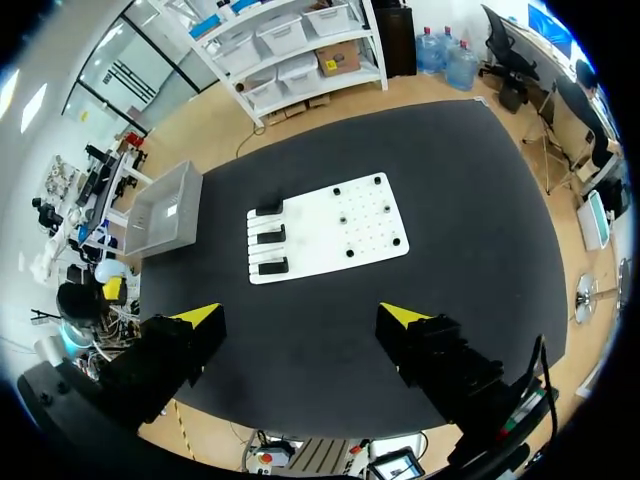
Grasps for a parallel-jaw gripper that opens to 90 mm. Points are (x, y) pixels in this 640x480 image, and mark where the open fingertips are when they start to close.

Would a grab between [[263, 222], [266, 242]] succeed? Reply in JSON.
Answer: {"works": false, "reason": "finger_hits_object"}

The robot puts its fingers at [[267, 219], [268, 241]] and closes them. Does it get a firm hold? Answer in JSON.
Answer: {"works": false, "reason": "finger_hits_object"}

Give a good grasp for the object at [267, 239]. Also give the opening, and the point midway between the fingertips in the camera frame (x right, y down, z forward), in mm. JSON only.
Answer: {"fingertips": [[275, 228], [277, 248]], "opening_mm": 41, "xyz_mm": [-59, 10, 396]}

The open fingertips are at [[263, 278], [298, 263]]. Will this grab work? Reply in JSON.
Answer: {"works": true}

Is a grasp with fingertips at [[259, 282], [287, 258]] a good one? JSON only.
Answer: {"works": false, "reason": "finger_hits_object"}

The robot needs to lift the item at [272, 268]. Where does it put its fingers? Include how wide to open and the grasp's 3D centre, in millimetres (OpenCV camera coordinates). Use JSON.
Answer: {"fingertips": [[278, 258], [280, 280]], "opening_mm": 41, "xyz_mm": [-51, 66, 381]}

